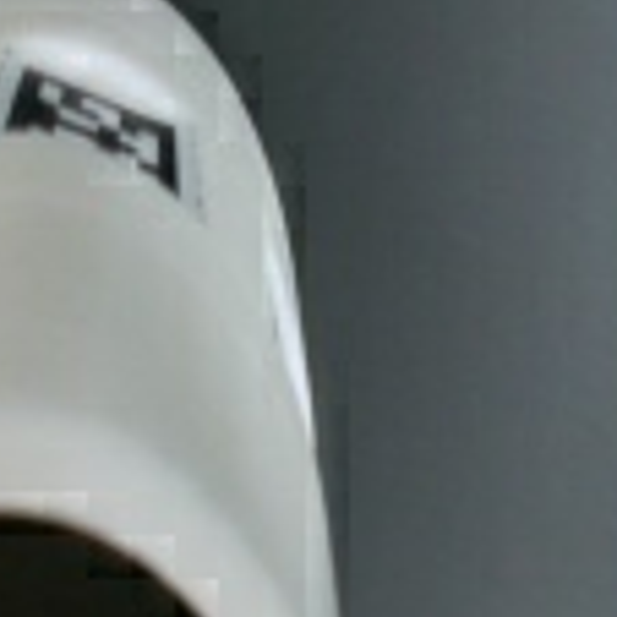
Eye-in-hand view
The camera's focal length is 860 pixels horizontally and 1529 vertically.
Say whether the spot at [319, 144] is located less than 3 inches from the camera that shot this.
no
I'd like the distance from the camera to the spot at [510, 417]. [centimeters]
18.0 centimeters
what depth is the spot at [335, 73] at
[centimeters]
16.5 centimeters
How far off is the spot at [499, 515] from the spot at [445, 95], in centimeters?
5.1 centimeters
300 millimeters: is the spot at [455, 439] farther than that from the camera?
no
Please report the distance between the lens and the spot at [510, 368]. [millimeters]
178 millimeters
